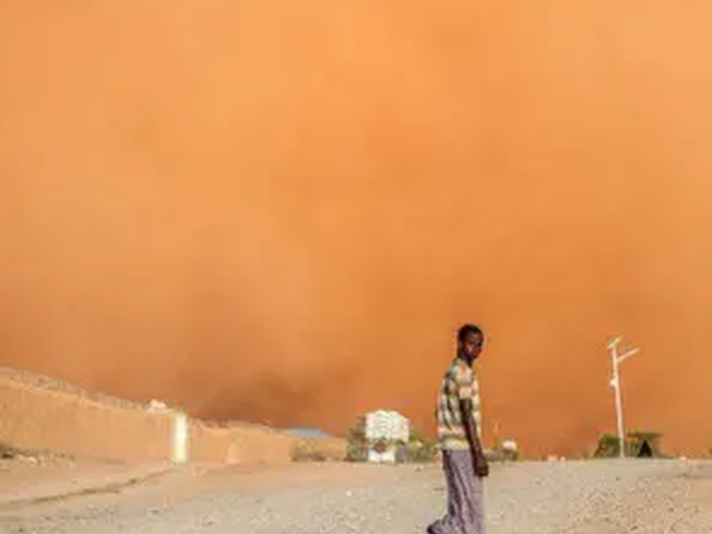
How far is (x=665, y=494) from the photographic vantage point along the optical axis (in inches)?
913

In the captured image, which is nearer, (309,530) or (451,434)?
(451,434)

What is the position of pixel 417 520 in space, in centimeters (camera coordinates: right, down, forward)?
(86, 355, 1816)

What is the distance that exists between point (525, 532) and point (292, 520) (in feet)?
12.3

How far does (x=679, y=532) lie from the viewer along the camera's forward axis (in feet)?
52.9

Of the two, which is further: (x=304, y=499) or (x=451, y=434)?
(x=304, y=499)

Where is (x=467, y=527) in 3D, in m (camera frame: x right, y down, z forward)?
(1.01, 2.36, 11.72)

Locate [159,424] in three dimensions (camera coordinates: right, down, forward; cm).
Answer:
(-784, 634, 5311)

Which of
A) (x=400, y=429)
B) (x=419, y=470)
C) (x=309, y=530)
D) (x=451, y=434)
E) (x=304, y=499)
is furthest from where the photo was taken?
(x=400, y=429)

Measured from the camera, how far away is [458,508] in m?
11.8

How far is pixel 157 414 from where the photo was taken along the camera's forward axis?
5391 cm

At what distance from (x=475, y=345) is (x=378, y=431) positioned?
119 ft

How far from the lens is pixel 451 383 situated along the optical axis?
12.0 meters

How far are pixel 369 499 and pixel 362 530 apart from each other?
547 cm

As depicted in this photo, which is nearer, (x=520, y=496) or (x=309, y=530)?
(x=309, y=530)

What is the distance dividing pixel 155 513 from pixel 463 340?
33.1ft

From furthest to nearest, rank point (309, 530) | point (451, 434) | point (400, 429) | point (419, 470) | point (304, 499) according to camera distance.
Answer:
1. point (400, 429)
2. point (419, 470)
3. point (304, 499)
4. point (309, 530)
5. point (451, 434)

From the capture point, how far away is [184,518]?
19.5 meters

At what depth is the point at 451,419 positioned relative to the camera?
1190 centimetres

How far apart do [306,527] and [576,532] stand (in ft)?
11.8

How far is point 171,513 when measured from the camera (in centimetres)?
2051

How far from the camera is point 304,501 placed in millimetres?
22398

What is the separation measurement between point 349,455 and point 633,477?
18977 millimetres
